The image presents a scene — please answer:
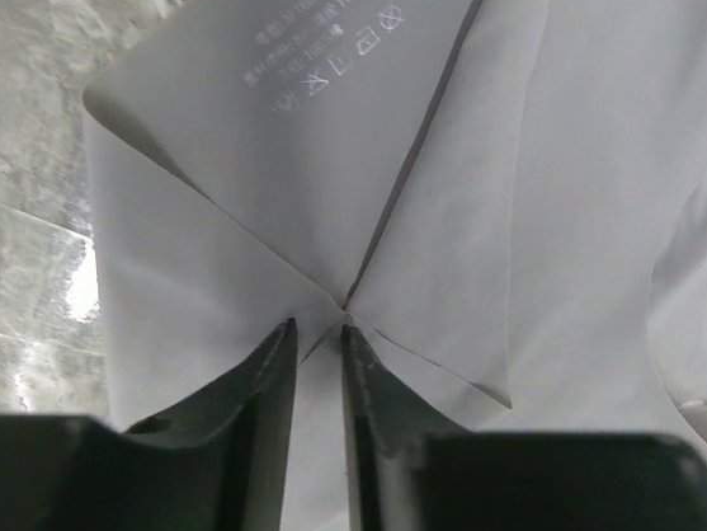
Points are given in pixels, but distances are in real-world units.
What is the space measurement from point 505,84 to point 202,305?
10.3cm

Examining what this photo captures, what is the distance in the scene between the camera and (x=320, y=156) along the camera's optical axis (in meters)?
0.132

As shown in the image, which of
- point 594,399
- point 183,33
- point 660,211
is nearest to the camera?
point 183,33

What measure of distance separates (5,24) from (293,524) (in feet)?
0.570

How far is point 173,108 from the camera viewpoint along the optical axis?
0.120 meters

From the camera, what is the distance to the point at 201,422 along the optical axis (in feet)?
0.246

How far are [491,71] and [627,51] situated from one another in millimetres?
42

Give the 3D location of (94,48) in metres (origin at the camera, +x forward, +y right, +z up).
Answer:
(0.113, -0.060, 0.050)

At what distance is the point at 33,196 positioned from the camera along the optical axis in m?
0.122

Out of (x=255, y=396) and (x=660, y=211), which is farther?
(x=660, y=211)

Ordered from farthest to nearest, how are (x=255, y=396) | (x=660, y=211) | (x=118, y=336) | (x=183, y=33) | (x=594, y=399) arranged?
(x=594, y=399)
(x=660, y=211)
(x=118, y=336)
(x=183, y=33)
(x=255, y=396)

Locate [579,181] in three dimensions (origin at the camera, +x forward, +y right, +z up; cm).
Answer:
(15.2, 6.8, 2.6)

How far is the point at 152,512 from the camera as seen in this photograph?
43mm

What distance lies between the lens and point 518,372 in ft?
0.580

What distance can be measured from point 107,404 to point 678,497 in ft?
0.505

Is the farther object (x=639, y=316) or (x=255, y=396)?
(x=639, y=316)

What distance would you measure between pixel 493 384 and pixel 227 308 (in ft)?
0.315

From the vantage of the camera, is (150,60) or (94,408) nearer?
(150,60)

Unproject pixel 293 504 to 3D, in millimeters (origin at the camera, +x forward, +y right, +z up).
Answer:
(176, -21, -86)

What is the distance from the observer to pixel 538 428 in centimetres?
18.9

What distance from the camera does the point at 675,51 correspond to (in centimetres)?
14.3

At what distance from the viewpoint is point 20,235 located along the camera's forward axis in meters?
0.125
